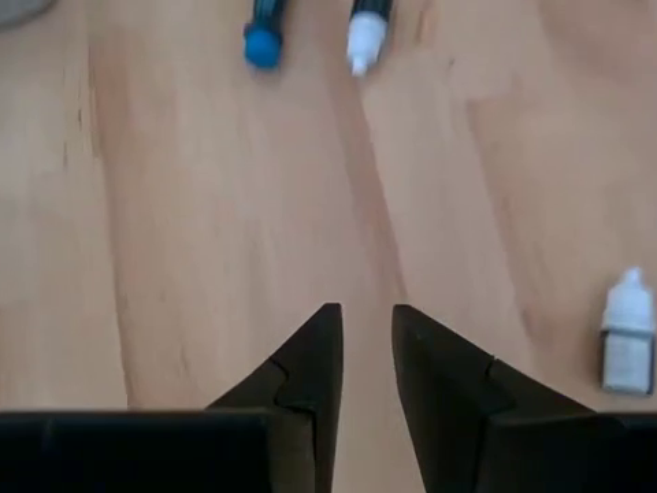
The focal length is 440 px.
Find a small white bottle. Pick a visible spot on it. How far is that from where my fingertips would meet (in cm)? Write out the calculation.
Where the fingertips would meet: at (369, 328), depth ≈ 11.0 cm
Small white bottle: at (627, 336), depth ≈ 16.8 cm
Forward = object depth - fingertip depth = 16.8 - 11.0 = 5.8 cm
Right of the fingertips ≈ 10.4 cm
Down from the fingertips ≈ 1.4 cm
Distance = sqrt(forward^2 + right^2 + down^2) = sqrt(5.8^2 + 10.4^2 + 1.4^2) = 12.0 cm
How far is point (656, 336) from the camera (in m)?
0.181
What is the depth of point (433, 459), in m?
0.077
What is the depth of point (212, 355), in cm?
20.6
